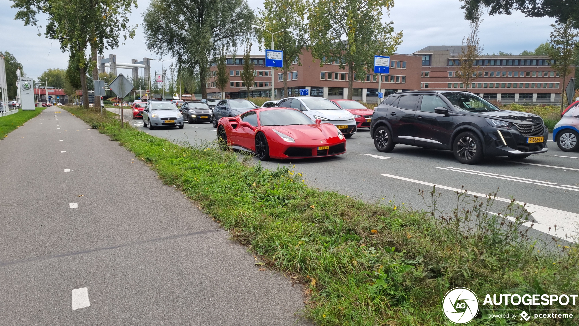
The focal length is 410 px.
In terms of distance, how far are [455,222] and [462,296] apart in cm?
87

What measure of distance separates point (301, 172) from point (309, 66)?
70.5 metres

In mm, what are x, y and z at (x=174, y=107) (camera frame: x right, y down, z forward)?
(-6600, -3185, 23297)

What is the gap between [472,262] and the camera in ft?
9.66

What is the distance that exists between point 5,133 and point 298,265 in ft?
64.9

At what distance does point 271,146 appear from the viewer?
9812 mm

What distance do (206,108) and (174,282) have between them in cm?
2455

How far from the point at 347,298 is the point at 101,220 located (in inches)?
145

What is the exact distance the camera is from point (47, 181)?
7.84 m

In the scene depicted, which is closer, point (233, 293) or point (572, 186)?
point (233, 293)

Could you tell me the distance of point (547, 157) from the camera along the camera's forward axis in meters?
10.7

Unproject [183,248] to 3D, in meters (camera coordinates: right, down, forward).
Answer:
(-1.10, 0.89, 4.21)

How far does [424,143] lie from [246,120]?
481cm

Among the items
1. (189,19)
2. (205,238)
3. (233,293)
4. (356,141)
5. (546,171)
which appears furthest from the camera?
(189,19)

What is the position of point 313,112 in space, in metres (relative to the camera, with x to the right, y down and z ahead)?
(0.97, -2.05, 16.34)

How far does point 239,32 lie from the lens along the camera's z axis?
131 ft

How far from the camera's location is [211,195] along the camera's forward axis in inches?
232

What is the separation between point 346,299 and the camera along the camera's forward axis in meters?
2.92

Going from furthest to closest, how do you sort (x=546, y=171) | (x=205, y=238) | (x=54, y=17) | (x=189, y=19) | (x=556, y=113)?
(x=189, y=19)
(x=54, y=17)
(x=556, y=113)
(x=546, y=171)
(x=205, y=238)

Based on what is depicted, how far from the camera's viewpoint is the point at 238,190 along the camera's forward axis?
603 centimetres

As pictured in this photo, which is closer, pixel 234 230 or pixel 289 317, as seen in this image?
pixel 289 317

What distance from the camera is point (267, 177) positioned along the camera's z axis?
6.61 meters

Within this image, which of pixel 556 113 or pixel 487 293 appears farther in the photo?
pixel 556 113
